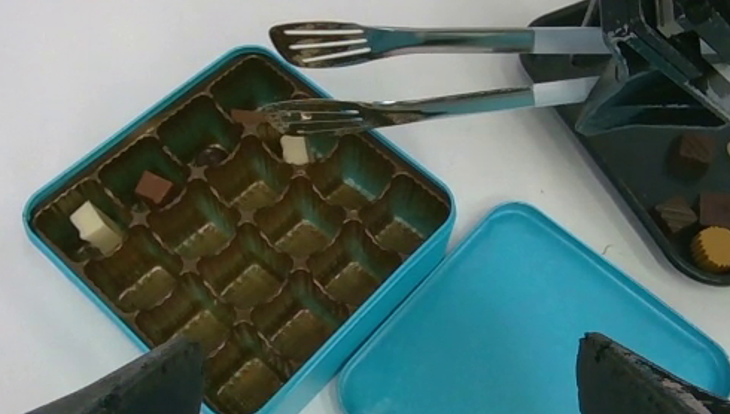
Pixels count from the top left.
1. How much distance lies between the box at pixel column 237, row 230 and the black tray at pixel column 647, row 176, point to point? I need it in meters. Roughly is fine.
0.28 m
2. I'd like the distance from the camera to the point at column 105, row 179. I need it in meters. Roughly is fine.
0.39 m
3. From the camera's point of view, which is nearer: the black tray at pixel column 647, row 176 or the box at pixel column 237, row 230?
the box
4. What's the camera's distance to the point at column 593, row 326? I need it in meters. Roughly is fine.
0.39 m
